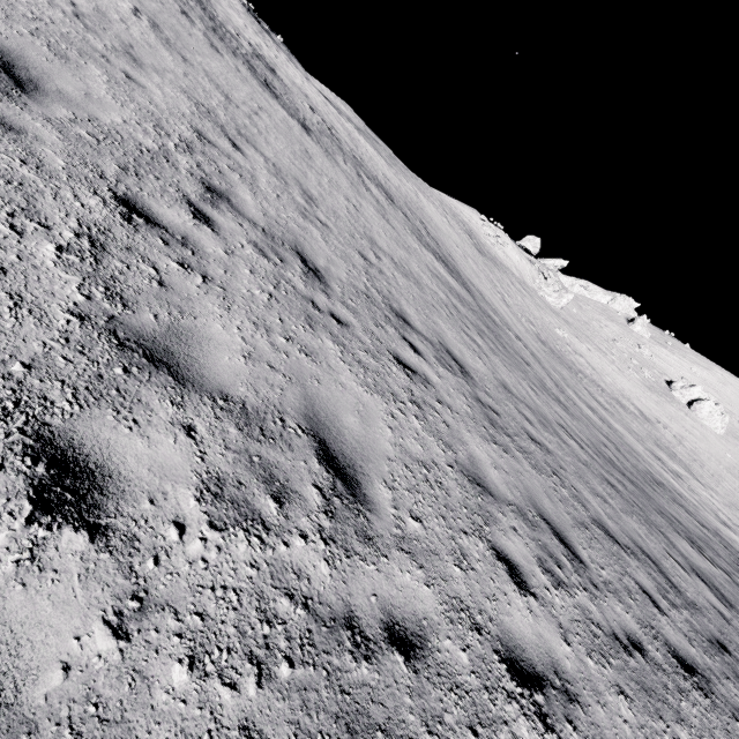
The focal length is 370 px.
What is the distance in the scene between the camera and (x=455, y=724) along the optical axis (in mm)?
2371

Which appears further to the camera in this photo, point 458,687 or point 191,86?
point 191,86

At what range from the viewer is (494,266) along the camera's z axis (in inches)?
1499

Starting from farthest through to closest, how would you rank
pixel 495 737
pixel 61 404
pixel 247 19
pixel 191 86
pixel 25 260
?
pixel 247 19 → pixel 191 86 → pixel 25 260 → pixel 495 737 → pixel 61 404

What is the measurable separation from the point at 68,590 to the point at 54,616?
0.10m

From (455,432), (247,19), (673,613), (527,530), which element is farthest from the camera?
(247,19)

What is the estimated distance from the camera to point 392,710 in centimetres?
218

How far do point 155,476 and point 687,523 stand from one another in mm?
19601

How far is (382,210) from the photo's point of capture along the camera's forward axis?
50.8 feet

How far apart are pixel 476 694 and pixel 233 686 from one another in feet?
6.01

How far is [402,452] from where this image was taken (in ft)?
13.9

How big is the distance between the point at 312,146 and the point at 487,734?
1580 centimetres

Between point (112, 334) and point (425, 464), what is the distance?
3354 millimetres

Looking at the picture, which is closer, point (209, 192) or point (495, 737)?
point (495, 737)

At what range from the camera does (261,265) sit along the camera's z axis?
518 centimetres

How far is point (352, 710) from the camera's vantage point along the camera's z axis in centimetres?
204

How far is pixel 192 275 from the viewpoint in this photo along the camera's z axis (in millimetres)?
3895

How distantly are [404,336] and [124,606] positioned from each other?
19.9 feet

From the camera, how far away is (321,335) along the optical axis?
194 inches

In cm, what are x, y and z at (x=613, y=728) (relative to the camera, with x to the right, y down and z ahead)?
(219, 322, 332)

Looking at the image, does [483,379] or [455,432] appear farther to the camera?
[483,379]

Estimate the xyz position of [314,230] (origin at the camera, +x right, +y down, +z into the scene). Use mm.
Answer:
(-1179, -2990, 7941)

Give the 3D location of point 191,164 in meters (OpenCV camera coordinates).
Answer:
(-2.87, -3.29, 5.94)
